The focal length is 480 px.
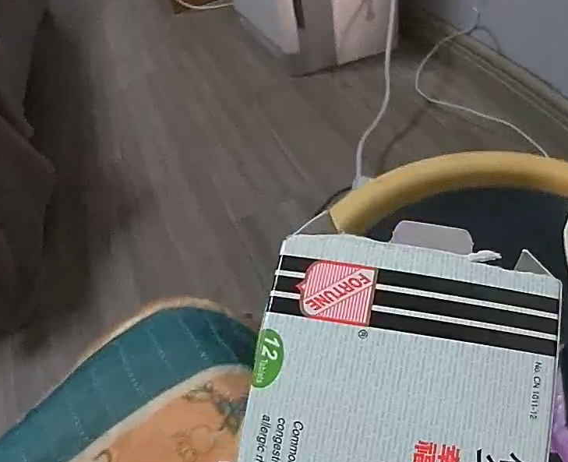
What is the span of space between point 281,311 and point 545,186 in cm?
21.4

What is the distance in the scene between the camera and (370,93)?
811 mm

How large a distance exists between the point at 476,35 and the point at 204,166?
1.679 ft

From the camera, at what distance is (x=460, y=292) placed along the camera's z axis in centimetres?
9.8

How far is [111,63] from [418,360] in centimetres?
127.1

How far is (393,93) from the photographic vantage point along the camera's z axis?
797 mm

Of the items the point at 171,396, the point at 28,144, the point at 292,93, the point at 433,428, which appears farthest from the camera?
the point at 292,93

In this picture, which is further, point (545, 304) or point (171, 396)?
point (171, 396)

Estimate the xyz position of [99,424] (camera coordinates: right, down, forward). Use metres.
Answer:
(-0.096, 0.088, 0.212)

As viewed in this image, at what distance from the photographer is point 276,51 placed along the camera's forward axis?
920 millimetres

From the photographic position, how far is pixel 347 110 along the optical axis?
30.77 inches

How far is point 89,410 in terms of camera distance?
21.8 cm

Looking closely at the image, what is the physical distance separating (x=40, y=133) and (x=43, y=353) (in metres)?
0.614

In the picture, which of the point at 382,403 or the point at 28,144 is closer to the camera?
the point at 382,403

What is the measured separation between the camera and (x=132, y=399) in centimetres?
22.0

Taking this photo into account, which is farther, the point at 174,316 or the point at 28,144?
the point at 28,144

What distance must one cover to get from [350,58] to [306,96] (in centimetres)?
14.5

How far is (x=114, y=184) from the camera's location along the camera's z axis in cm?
76.9

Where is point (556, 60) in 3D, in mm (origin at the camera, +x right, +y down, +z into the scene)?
(379, -278, 603)

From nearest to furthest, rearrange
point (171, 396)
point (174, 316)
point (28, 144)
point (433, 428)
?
point (433, 428) → point (171, 396) → point (174, 316) → point (28, 144)

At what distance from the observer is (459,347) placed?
0.092m

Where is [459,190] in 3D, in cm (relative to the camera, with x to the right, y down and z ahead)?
(9.7, -2.5, 25.7)

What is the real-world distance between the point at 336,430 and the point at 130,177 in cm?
74.5
